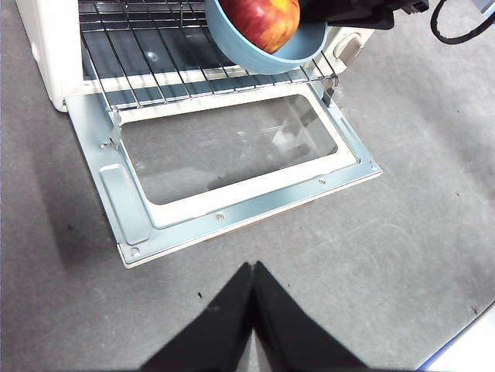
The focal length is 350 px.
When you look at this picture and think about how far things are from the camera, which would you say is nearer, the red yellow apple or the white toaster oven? red yellow apple
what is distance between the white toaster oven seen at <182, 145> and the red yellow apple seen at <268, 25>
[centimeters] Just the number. 15.3
